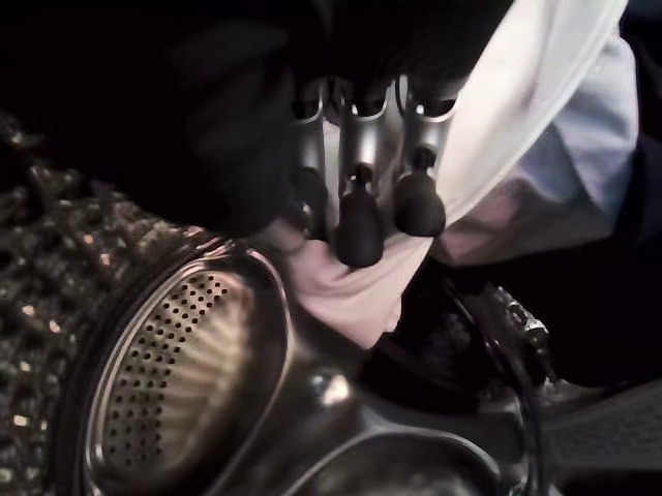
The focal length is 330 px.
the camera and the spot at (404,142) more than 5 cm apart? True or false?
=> True
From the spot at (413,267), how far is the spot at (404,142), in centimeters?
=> ~5.0 cm
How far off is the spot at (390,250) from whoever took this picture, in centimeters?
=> ~11.8 cm
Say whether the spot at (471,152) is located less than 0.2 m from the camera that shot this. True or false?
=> True
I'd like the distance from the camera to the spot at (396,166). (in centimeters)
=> ~10.6 cm
